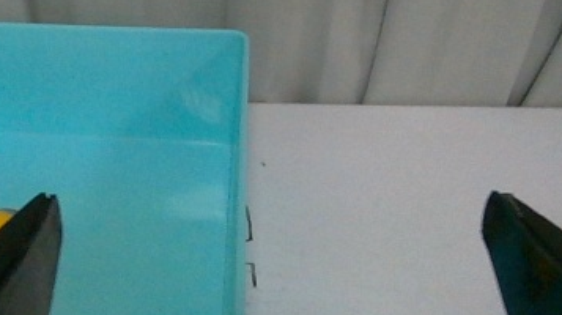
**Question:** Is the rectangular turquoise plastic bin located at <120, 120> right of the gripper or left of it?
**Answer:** I'm going with left.

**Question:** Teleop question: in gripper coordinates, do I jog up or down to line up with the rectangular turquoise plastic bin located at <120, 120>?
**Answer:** The gripper should go down.

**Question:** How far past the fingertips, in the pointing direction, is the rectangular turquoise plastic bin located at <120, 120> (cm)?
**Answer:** About 34.4 centimetres, forward only.

